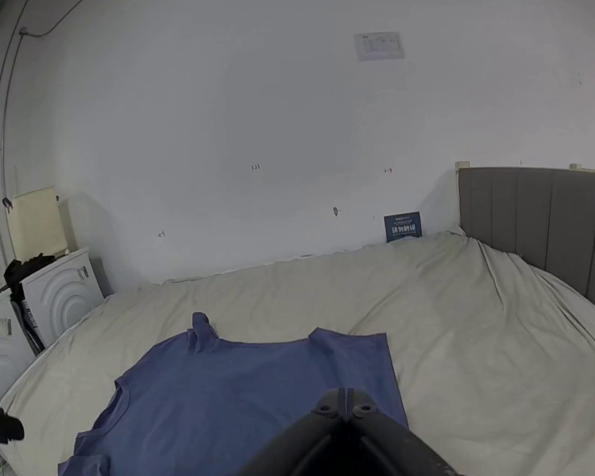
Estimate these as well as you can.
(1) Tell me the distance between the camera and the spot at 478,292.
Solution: The camera is 504 mm from the spot at 478,292.
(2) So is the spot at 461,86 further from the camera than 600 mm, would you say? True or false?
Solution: true
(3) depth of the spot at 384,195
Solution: 1171 mm.
